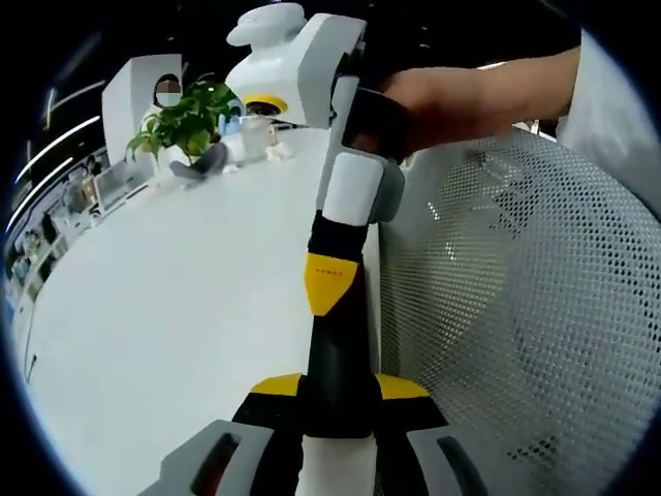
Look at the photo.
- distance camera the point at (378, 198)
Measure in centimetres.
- 8.9 centimetres
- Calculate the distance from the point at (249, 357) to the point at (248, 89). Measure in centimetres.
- 16.3 centimetres
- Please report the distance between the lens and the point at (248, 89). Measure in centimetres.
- 7.5 centimetres
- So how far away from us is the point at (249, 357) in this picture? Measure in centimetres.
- 13.2 centimetres
